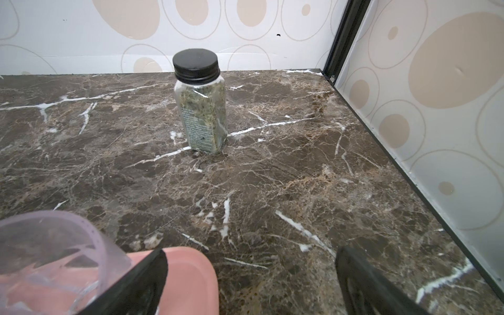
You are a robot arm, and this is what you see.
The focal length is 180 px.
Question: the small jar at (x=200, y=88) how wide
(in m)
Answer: 0.051 meters

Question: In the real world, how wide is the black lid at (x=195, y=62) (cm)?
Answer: 4.0 centimeters

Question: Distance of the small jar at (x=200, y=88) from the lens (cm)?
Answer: 16.7 centimeters

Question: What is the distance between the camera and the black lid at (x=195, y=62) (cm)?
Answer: 16.1 centimeters

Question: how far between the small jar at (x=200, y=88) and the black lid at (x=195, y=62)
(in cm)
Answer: 2.1 centimeters

